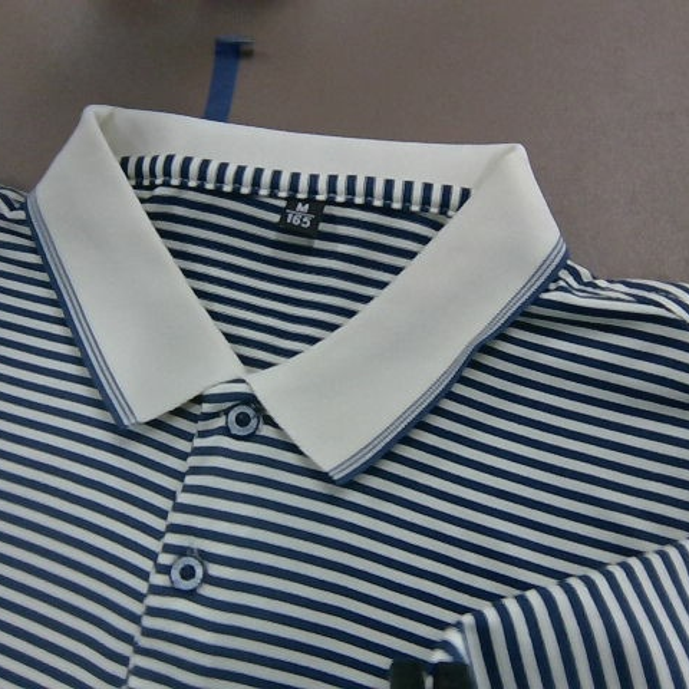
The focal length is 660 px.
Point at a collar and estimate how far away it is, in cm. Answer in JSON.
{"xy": [346, 398], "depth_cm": 21.8}
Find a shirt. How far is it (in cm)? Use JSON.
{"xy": [282, 408], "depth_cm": 21.8}
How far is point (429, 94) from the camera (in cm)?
25.2
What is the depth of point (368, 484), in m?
0.214
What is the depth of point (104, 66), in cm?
26.6
